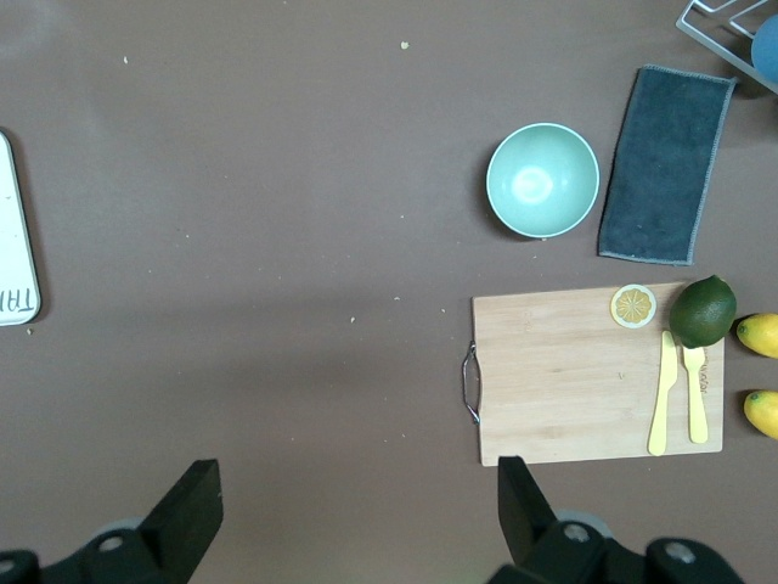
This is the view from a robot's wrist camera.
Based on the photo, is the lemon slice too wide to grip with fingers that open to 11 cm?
Nope.

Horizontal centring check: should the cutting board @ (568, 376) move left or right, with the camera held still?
left

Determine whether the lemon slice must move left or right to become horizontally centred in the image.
left

